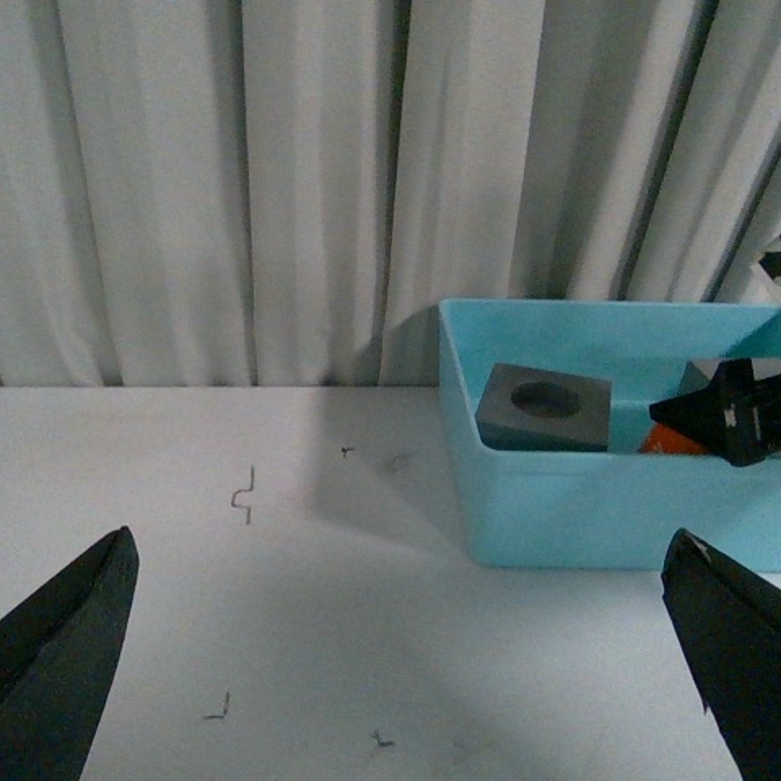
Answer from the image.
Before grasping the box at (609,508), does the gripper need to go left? No
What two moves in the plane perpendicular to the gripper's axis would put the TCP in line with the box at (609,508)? It's 0.168 metres right and 0.192 metres down.
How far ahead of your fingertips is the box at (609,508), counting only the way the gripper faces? That'd be 0.240 metres.
